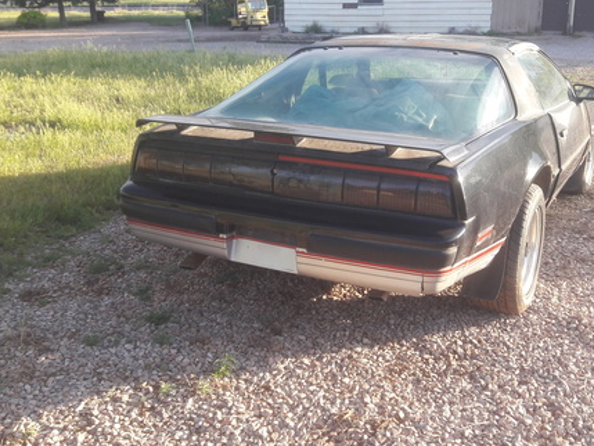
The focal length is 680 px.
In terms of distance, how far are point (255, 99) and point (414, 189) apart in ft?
4.71

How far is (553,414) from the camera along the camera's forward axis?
110 inches

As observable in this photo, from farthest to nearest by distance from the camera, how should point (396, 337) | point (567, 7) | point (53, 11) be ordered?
point (53, 11), point (567, 7), point (396, 337)

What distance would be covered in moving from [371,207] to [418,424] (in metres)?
0.91

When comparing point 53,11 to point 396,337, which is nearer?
point 396,337

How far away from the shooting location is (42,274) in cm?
418

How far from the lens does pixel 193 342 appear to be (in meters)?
3.35

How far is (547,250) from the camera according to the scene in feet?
15.1

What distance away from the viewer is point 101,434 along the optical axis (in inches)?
105

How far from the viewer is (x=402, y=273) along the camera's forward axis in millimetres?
2947

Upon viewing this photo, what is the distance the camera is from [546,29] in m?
26.0

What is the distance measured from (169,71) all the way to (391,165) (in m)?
9.74

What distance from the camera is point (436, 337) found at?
341cm

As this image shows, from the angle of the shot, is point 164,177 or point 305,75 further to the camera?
point 305,75

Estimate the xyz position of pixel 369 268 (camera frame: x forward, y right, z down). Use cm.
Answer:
(299, 32, 20)

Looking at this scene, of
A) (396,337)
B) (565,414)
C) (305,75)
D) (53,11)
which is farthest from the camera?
(53,11)

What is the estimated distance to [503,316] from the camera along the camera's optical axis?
3638 mm

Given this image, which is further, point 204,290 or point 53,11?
point 53,11

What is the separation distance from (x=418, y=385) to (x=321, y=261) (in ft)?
2.25

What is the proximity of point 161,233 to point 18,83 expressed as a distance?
8308 mm

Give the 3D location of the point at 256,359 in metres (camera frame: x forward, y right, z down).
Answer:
(3.20, -0.19, 0.63)

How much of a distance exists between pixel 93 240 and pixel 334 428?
2.65 m

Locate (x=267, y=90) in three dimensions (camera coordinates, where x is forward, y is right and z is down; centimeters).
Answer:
(404, -17, -79)
